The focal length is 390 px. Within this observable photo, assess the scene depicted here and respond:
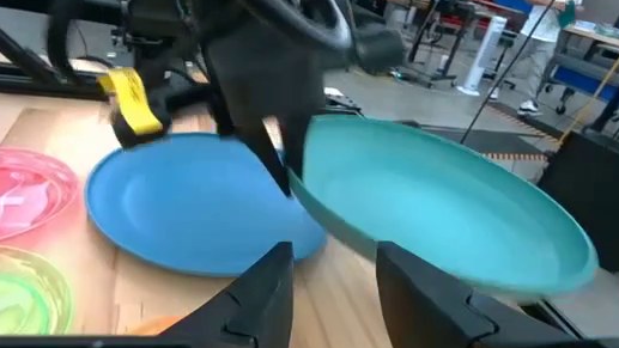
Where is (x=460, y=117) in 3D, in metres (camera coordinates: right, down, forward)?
(1.402, -0.520, 3.622)

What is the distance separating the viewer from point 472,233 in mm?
307

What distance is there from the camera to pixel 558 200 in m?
2.120

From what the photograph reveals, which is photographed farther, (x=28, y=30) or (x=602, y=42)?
(x=602, y=42)

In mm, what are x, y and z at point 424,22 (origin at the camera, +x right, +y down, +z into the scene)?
(1326, -1750, 4521)

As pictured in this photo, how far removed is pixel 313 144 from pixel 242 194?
0.145 m

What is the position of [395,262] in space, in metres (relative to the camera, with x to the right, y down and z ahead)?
(0.020, 0.021, 0.090)

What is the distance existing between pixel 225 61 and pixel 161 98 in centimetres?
5.8

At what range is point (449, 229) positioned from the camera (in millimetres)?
309

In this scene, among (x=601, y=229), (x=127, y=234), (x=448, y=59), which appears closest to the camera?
(x=127, y=234)

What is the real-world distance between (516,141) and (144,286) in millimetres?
3644

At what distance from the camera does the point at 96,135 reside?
493mm

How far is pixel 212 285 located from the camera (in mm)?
328

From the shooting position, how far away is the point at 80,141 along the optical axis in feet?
1.545

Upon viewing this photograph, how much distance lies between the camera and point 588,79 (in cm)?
366.9

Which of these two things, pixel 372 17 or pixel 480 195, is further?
pixel 372 17

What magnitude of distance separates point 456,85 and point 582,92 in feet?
3.984

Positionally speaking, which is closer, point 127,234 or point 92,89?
point 127,234

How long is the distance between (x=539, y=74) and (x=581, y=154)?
2720 millimetres

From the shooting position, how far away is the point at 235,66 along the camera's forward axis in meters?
0.192

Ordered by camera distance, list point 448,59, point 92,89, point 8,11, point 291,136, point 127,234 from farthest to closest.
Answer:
point 448,59, point 8,11, point 92,89, point 127,234, point 291,136

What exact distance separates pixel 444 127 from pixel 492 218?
3.147 m

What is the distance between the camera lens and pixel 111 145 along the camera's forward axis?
480mm
